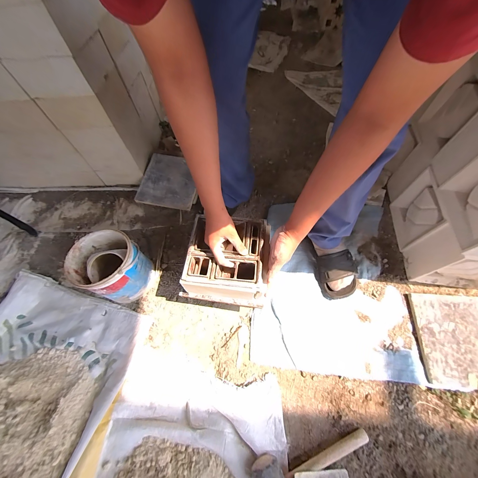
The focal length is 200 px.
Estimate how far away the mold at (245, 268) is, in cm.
56.7
